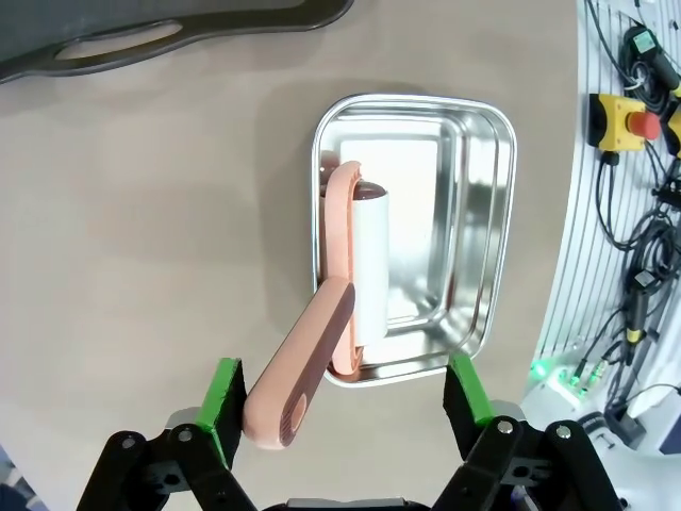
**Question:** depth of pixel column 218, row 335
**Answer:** 10.9 inches.

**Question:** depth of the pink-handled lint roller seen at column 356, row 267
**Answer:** 8.8 inches.

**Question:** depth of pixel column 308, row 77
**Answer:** 8.9 inches.

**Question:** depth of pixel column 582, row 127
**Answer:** 17.8 inches.

